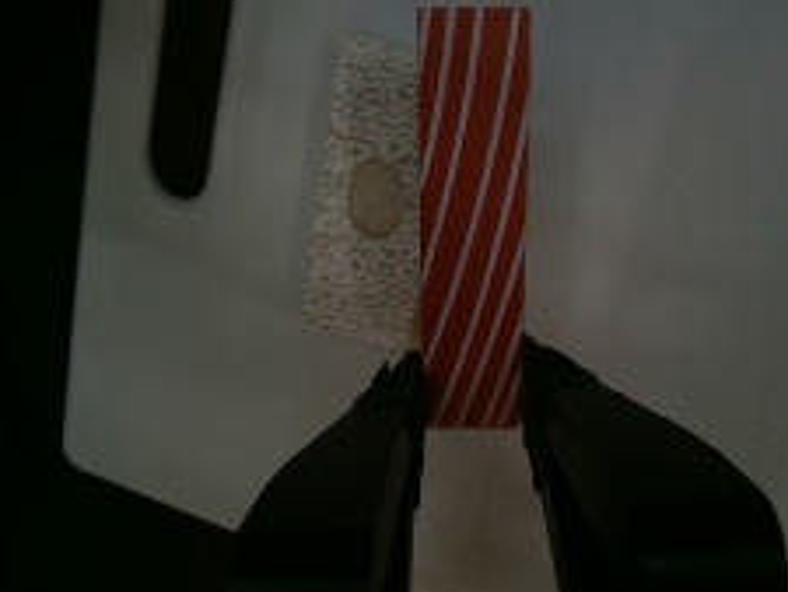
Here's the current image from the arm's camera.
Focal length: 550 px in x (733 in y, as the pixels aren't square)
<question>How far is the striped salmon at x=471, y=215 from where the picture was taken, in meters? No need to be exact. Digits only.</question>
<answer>0.13</answer>
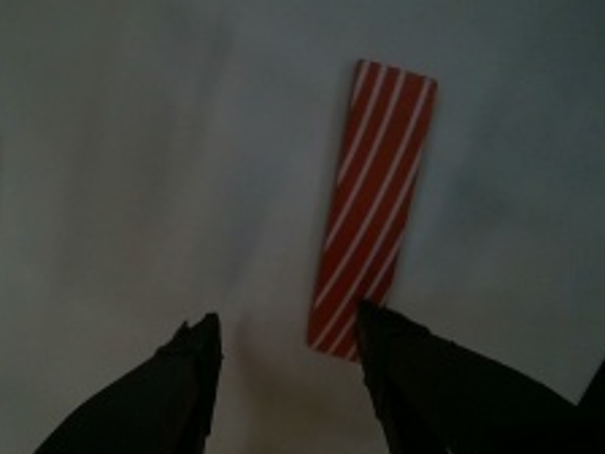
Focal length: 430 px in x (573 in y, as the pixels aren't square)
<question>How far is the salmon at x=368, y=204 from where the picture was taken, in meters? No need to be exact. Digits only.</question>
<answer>0.14</answer>
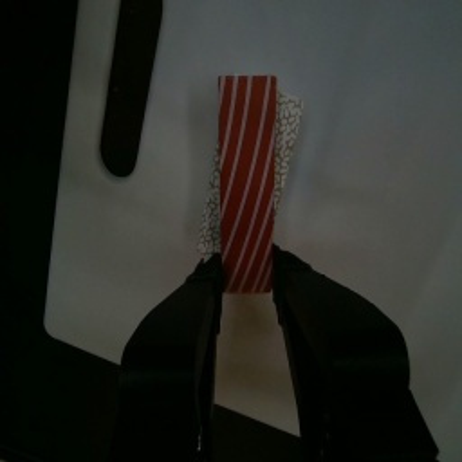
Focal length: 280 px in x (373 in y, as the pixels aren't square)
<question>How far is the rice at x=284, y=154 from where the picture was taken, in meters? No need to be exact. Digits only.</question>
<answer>0.14</answer>
